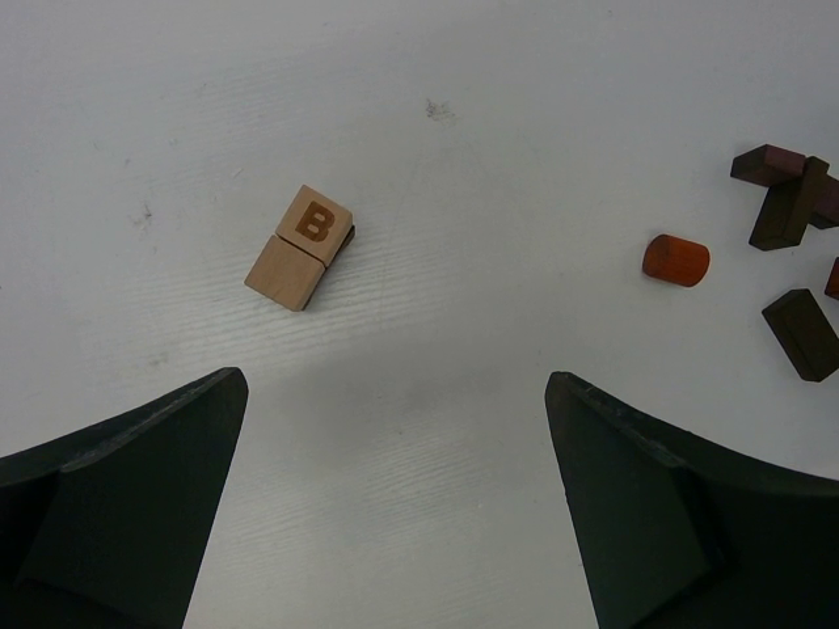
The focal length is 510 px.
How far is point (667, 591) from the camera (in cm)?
7.9
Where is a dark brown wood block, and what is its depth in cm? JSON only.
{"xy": [791, 202], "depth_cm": 33.2}
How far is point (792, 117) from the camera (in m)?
0.362
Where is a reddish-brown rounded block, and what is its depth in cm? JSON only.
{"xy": [674, 261], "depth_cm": 32.1}
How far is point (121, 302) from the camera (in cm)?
30.9
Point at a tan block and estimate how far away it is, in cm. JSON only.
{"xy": [286, 274], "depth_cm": 26.3}
